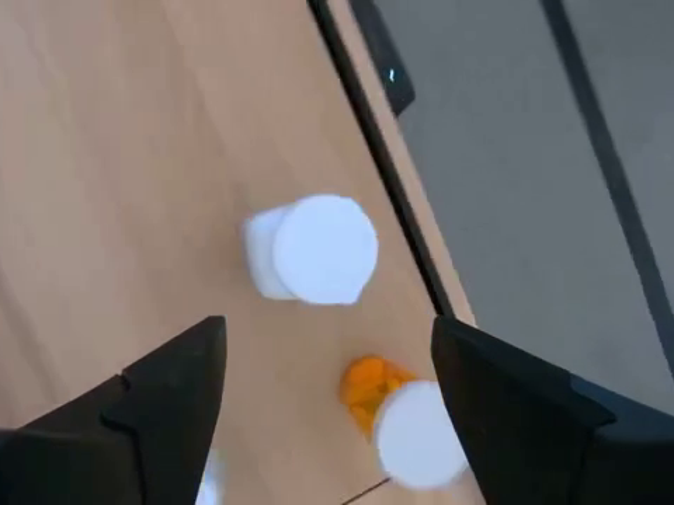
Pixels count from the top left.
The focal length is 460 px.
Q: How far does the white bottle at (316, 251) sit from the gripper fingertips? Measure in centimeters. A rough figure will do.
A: 5 cm
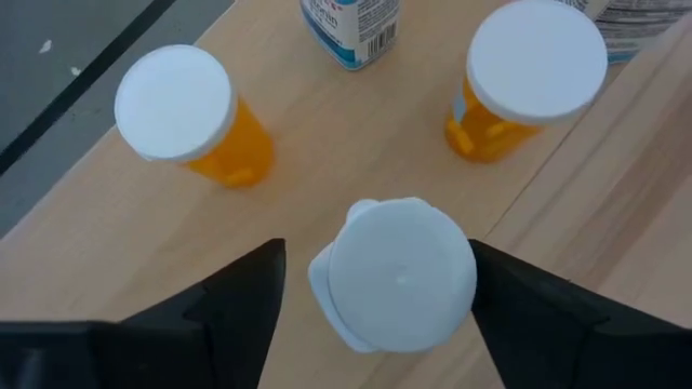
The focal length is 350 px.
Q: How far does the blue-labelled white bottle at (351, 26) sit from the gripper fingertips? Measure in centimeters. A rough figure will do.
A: 10 cm
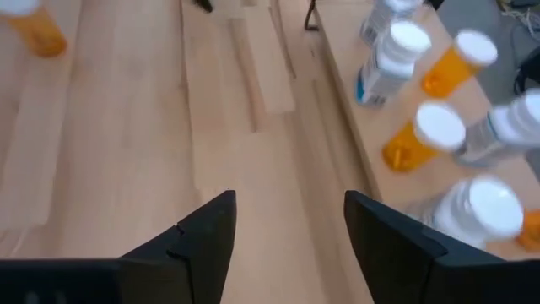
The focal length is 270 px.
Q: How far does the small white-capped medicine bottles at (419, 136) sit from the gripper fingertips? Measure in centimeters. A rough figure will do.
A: 18 cm
